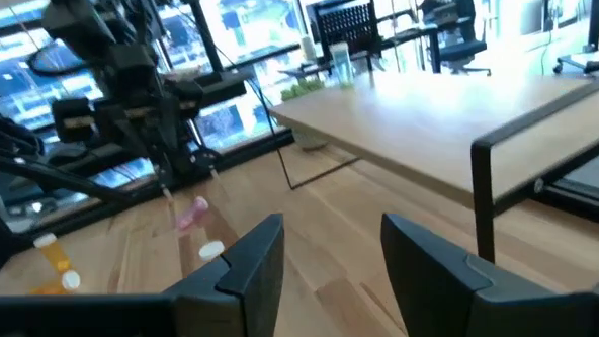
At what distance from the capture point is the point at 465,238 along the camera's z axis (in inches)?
13.78

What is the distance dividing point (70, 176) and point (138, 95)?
1.091 feet

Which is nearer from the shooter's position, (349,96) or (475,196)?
(475,196)

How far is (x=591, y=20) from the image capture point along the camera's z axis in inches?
120.49

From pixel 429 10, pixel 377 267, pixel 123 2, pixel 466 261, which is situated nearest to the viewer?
pixel 466 261

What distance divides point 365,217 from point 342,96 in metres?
0.167

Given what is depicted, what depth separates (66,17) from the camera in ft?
1.336

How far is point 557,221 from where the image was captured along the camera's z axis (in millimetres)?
336

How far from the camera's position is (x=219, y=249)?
1.172ft

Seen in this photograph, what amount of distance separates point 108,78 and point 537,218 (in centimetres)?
55.2

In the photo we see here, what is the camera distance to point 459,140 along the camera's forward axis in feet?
0.773

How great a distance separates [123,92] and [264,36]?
3.329 meters

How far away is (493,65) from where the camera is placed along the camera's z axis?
11.610 feet

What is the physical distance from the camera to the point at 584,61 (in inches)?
112.89

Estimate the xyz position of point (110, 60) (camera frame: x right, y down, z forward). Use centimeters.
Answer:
(-25.3, -14.5, 44.2)

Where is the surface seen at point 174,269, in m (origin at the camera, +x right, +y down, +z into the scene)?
(-0.170, 0.138, 0.449)

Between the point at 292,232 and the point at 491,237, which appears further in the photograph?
the point at 292,232

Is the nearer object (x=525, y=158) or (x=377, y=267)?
(x=525, y=158)

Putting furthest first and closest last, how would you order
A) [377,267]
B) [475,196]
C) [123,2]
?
[123,2] > [377,267] > [475,196]

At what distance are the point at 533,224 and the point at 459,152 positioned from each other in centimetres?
20.0

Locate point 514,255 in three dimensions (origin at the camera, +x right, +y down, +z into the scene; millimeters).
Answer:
(209, 85, 311)

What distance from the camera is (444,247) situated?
0.253 feet

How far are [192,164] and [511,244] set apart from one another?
0.612 meters
